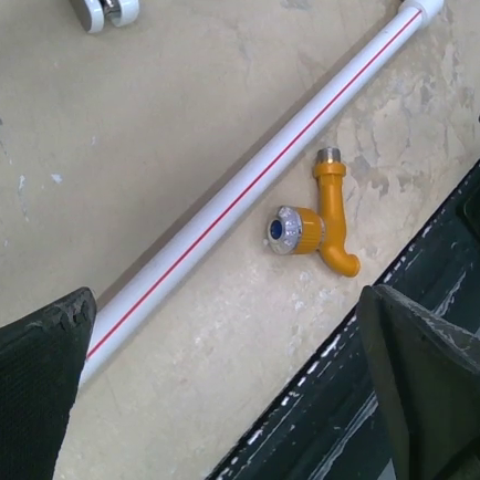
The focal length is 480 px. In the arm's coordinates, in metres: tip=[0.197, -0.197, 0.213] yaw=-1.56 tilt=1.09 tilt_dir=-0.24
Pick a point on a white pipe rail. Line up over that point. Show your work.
White pipe rail: pixel (131, 308)
Where the gripper would land: (127, 308)
Gap right in the image: about 0.002 m
Gap up in the image: about 0.001 m
Image right, in the arm's axes = (cos(yaw), sin(yaw)) = (cos(-1.56), sin(-1.56)) = (0.011, -1.000)
Image up, in the arm's axes = (-sin(yaw), cos(yaw)) = (1.000, 0.011)
Move = gap right * image right + gap up * image up = 0.002 * (0.011, -1.000) + 0.001 * (1.000, 0.011) = (0.001, -0.002) m
New position = tip + move = (0.197, -0.197) + (0.001, -0.002) = (0.198, -0.199) m
Length of the move = sqrt(0.001^2 + (-0.002)^2) = 0.002 m
Lined up to begin with (within 0.02 m)? 0.002 < 0.02, so yes
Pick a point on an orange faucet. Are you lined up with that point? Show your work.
Orange faucet: pixel (303, 230)
Where the gripper would land: (127, 308)
Gap right in the image: about 0.124 m
Gap up in the image: about 0.060 m
Image right, in the arm's axes = (cos(yaw), sin(yaw)) = (cos(-1.56), sin(-1.56)) = (0.011, -1.000)
Image up, in the arm's axes = (-sin(yaw), cos(yaw)) = (1.000, 0.011)
Move = gap right * image right + gap up * image up = 0.124 * (0.011, -1.000) + 0.060 * (1.000, 0.011) = (0.061, -0.123) m
New position = tip + move = (0.197, -0.197) + (0.061, -0.123) = (0.258, -0.320) m
Length of the move = sqrt(0.061^2 + (-0.123)^2) = 0.137 m
Lined up (within 0.02 m)? 0.137 >= 0.02, so no
